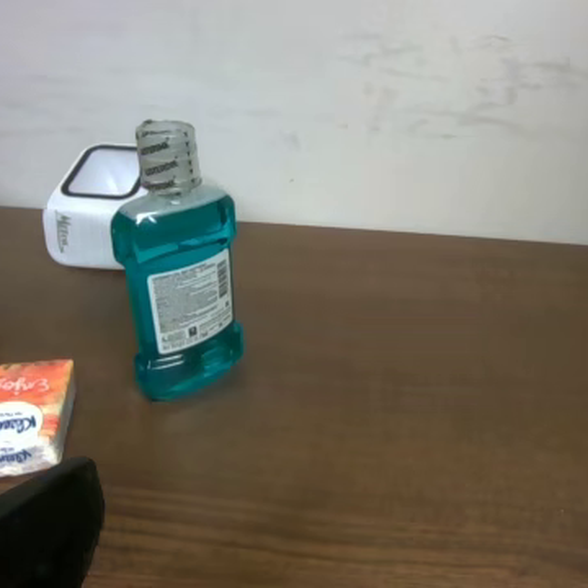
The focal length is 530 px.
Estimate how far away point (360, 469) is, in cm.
31.4
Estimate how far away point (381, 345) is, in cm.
42.6
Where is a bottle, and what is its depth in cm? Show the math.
Pixel: (173, 227)
Edges: (167, 121), (184, 394)
Apparent size = sqrt((184 - 167)^2 + (394 - 121)^2) = 274 px
True size: about 17.2 cm
Depth = focal length * true size / apparent size = 530 * 17.2 / 274 = 33.3 cm
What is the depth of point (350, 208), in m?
0.63
